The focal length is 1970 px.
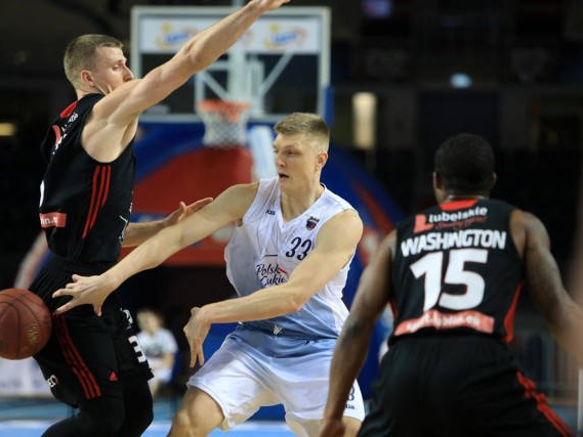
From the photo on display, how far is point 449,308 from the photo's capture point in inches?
269

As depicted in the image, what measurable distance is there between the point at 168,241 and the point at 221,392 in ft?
2.73

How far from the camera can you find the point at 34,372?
24.6m

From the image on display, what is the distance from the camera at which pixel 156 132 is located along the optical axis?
2849 cm

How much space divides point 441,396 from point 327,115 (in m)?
21.7

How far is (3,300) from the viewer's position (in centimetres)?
908

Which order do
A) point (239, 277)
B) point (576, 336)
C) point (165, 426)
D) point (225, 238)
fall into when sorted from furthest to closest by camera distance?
point (225, 238) → point (165, 426) → point (239, 277) → point (576, 336)

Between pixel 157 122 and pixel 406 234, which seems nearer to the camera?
pixel 406 234

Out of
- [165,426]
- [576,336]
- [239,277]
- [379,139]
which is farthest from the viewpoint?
[379,139]

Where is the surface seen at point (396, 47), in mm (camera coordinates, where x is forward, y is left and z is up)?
(45945, -2442, 3998)

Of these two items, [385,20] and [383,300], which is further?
[385,20]

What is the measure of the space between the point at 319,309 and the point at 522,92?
3568cm

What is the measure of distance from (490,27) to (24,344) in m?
38.0

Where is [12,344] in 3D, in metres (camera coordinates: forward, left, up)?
(8.92, 1.26, -0.57)

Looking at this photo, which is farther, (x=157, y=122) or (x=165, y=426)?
(x=157, y=122)

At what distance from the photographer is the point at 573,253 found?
4055 centimetres

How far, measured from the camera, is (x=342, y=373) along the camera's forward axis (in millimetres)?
7286

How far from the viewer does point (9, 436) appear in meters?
21.8

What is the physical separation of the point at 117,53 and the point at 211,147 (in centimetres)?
1835

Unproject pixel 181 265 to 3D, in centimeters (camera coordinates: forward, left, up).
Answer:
(3784, 211, -91)

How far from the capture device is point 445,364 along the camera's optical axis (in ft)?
22.1

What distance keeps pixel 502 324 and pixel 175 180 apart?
71.0 feet

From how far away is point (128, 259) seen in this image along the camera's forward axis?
371 inches
